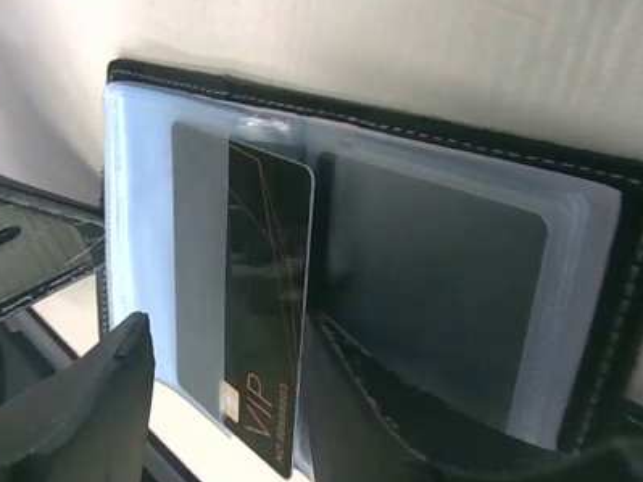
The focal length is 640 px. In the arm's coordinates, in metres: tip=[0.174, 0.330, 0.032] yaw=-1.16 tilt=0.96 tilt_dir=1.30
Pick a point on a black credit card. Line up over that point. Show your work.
Black credit card: pixel (268, 260)
Where the gripper would land: (275, 301)
Error right in the image ≈ -0.003 m
Error up in the image ≈ 0.010 m
Image right, in the arm's axes = (cos(yaw), sin(yaw)) = (cos(-1.16), sin(-1.16)) = (0.399, -0.917)
Image up, in the arm's axes = (-sin(yaw), cos(yaw)) = (0.917, 0.399)
Move = error right · image right + error up · image up = -0.003 · (0.399, -0.917) + 0.010 · (0.917, 0.399) = (0.008, 0.007) m
Target = tip + move = (0.174, 0.330) + (0.008, 0.007) = (0.182, 0.337) m
Length of the move = √(0.008² + 0.007²) = 0.011 m
Already lined up (within 0.02 m)? 0.011 < 0.02, so yes
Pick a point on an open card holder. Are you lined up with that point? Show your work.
Open card holder: pixel (443, 274)
Where the gripper would land: (275, 301)
Error right in the image ≈ 0.040 m
Error up in the image ≈ 0.017 m
Image right, in the arm's axes = (cos(yaw), sin(yaw)) = (cos(-1.16), sin(-1.16)) = (0.399, -0.917)
Image up, in the arm's axes = (-sin(yaw), cos(yaw)) = (0.917, 0.399)
Move = error right · image right + error up · image up = 0.040 · (0.399, -0.917) + 0.017 · (0.917, 0.399) = (0.032, -0.030) m
Target = tip + move = (0.174, 0.330) + (0.032, -0.030) = (0.206, 0.300) m
Length of the move = √(0.032² + (-0.030)²) = 0.044 m
Lined up (within 0.02 m)? 0.044 ≥ 0.02, so no
